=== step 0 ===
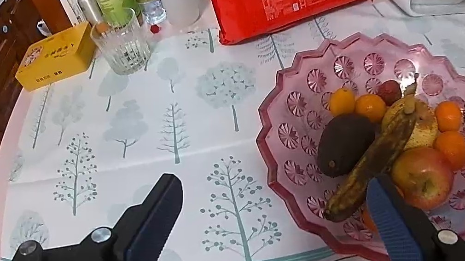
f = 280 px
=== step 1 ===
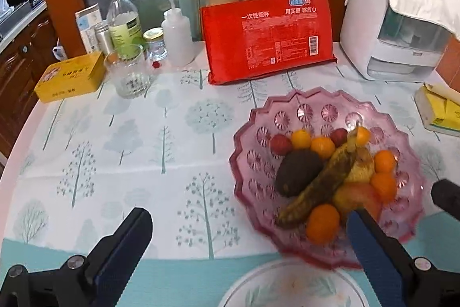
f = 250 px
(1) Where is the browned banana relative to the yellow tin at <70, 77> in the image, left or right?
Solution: right
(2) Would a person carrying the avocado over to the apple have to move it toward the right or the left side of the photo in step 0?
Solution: right
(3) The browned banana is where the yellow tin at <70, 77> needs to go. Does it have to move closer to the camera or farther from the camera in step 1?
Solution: closer
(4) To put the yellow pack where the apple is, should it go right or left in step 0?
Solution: right
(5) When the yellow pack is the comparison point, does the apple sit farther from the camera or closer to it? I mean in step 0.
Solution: closer
